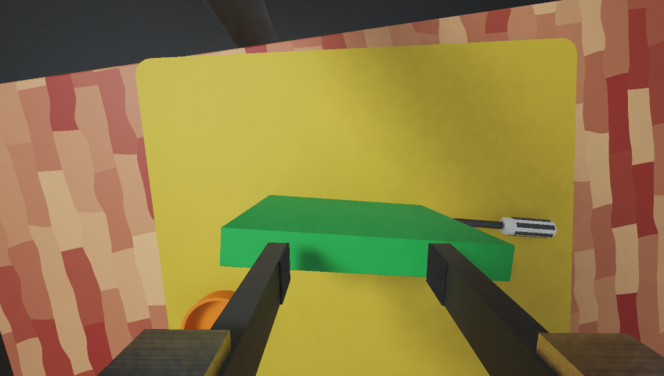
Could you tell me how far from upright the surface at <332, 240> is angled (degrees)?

About 90 degrees

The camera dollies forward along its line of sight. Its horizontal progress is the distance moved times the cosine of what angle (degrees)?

About 84 degrees

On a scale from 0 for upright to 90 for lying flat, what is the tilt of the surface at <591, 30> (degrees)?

About 90 degrees

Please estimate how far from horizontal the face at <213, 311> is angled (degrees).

About 0 degrees

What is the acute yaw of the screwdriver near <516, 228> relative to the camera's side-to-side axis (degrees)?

About 5 degrees

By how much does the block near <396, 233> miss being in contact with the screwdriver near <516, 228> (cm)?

About 3.1 cm

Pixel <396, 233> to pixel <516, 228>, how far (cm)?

About 18.7 cm

